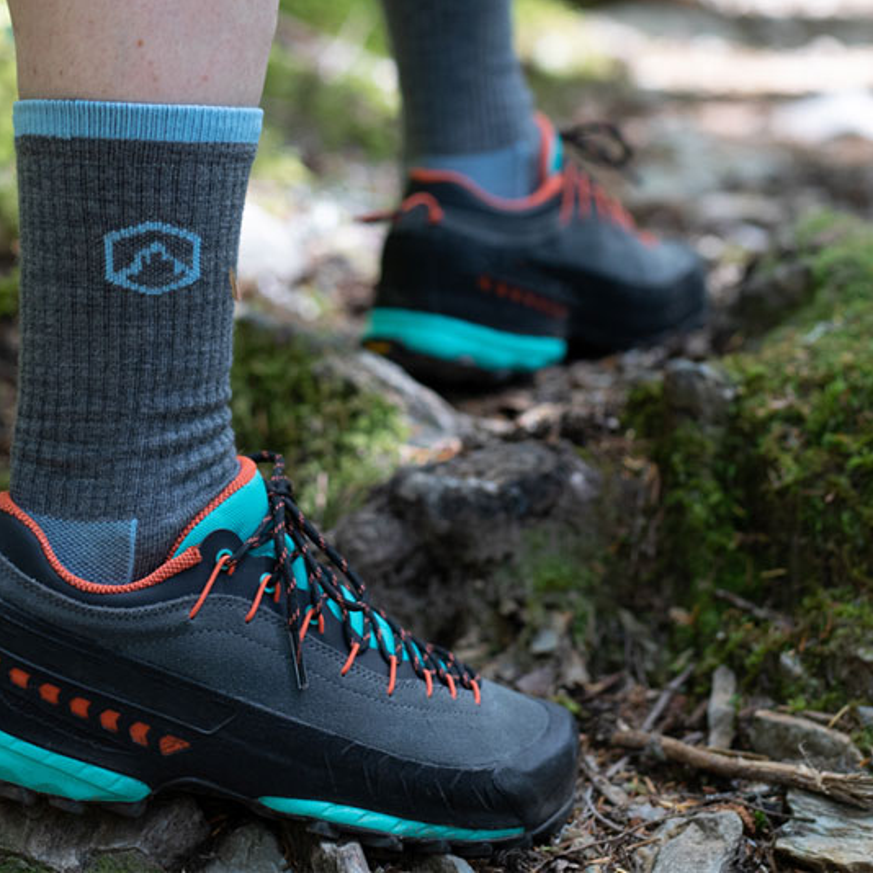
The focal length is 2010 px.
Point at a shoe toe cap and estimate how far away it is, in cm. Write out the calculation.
Location: (543, 770)
Edge pixels: (523, 823), (564, 710)
Size in the image = sqrt((564 - 523)^2 + (823 - 710)^2) = 120 px
Actual size: about 5.2 cm
Distance from the camera = focal length * actual size / size in the image = 2010 * 5.2 / 120 = 87.1 cm
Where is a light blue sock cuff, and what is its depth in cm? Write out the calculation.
Location: (139, 123)
Edge pixels: (12, 116), (260, 123)
Size in the image = sqrt((260 - 12)^2 + (123 - 116)^2) = 248 px
Actual size: about 9.9 cm
Distance from the camera = focal length * actual size / size in the image = 2010 * 9.9 / 248 = 80.2 cm
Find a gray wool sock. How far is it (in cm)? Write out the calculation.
Location: (126, 322)
Edge pixels: (110, 581), (136, 107)
Size in the image = sqrt((136 - 110)^2 + (581 - 107)^2) = 475 px
Actual size: about 19.4 cm
Distance from the camera = focal length * actual size / size in the image = 2010 * 19.4 / 475 = 82.1 cm
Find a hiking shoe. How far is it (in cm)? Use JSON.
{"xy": [226, 685], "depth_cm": 82.9}
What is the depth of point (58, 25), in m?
0.796
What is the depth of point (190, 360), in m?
0.829
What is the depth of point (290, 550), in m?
0.860
